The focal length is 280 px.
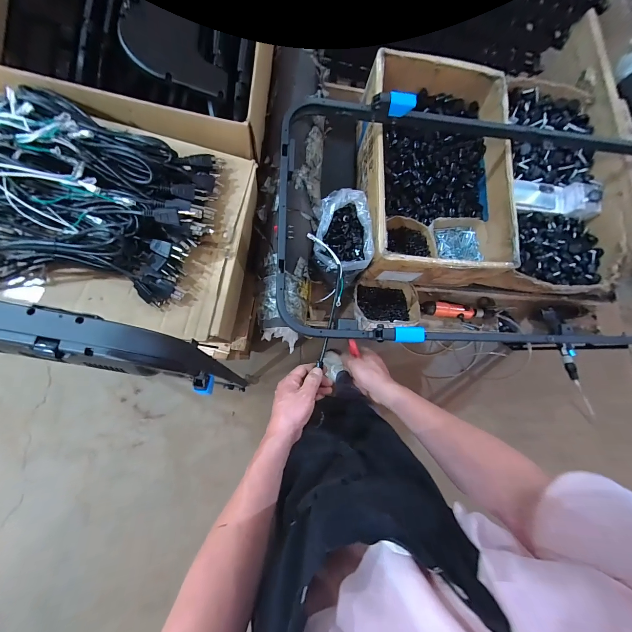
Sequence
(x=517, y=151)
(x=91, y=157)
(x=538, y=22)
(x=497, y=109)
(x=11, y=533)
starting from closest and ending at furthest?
1. (x=91, y=157)
2. (x=497, y=109)
3. (x=517, y=151)
4. (x=11, y=533)
5. (x=538, y=22)

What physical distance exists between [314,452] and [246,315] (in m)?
0.379

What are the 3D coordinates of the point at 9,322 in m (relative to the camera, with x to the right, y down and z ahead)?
(-0.332, 0.007, 0.307)

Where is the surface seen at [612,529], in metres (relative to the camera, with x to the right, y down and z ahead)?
(0.237, 0.171, 0.226)

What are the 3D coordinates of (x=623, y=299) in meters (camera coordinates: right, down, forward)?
(0.927, -0.049, 0.853)

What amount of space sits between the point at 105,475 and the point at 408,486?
1.474 metres

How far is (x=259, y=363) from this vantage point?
1379 mm

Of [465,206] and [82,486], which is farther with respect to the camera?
[82,486]

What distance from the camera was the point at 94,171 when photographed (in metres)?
0.430

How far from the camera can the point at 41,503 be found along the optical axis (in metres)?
1.249

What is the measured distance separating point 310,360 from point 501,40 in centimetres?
212.2

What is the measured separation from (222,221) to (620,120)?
120.2 cm

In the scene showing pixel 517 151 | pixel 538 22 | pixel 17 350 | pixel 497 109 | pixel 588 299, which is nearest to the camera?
pixel 17 350

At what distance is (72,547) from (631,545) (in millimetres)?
1899

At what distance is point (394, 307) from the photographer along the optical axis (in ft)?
2.528

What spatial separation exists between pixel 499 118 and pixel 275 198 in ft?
2.149

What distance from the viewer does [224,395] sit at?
4.478 feet

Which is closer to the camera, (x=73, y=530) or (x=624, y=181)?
(x=624, y=181)

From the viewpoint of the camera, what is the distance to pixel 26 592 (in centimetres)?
121.1

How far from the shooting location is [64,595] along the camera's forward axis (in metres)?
1.237

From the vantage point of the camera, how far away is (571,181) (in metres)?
0.858

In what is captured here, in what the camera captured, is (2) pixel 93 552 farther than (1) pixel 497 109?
Yes

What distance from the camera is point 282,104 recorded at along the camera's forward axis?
0.611m
